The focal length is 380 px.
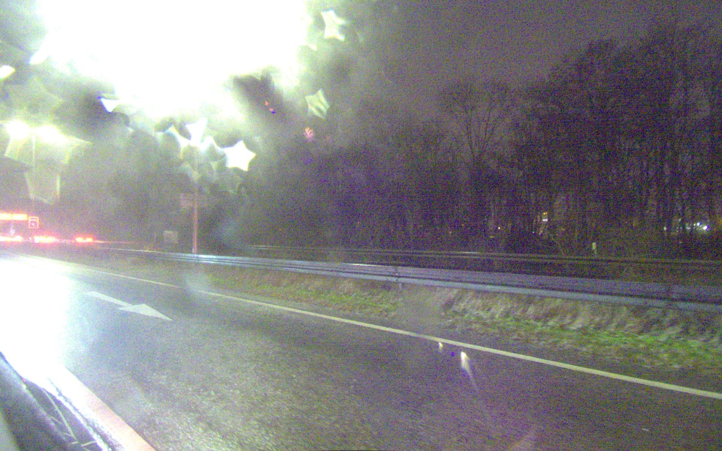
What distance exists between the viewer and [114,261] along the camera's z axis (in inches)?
695

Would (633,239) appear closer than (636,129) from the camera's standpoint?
Yes

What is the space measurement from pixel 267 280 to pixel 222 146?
4262 cm

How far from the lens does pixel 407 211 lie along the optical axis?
24.5 meters

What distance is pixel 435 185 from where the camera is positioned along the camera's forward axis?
24976 mm

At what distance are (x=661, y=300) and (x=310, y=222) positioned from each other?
55.0 meters

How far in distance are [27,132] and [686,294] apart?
4367 centimetres

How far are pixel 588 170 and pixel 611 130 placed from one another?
367cm

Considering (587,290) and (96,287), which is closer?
(587,290)

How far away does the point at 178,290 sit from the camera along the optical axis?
9.34 metres

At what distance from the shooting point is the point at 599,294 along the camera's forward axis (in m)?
4.99

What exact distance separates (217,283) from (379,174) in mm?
16323

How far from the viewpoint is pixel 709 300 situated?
4301 millimetres

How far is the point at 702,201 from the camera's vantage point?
20559 mm

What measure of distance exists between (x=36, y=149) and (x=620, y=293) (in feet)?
140

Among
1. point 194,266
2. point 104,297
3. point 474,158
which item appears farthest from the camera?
point 474,158

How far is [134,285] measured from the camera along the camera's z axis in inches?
414

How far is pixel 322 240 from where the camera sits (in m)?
30.9

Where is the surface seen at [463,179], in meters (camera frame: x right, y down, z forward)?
(13.94, -5.59, 48.61)

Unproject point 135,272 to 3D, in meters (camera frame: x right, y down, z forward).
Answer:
(-8.13, 1.74, 13.87)

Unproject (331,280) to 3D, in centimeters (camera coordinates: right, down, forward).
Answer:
(-55, 126, 870)

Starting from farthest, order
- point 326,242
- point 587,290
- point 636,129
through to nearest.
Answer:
point 326,242
point 636,129
point 587,290

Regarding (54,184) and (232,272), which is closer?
(232,272)
